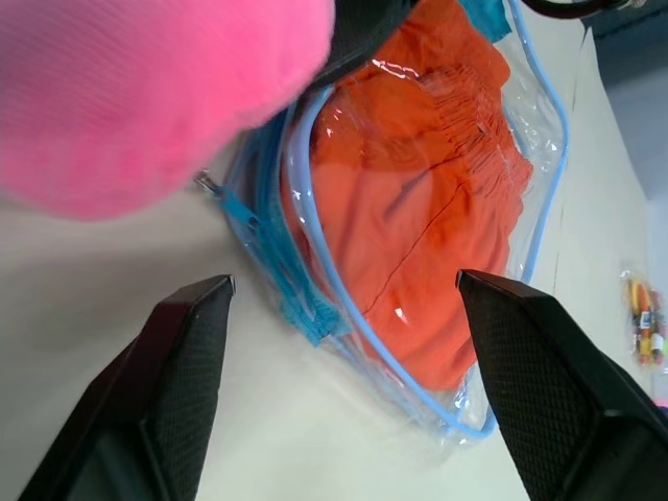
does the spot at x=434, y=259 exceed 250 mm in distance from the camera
no
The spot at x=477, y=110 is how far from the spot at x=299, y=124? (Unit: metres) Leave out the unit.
0.128
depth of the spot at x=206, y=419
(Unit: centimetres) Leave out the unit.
7.8
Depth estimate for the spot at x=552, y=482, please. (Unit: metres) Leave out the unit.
0.065
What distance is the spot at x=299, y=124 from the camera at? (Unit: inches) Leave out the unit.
5.2
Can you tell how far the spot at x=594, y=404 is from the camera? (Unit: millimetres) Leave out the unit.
57
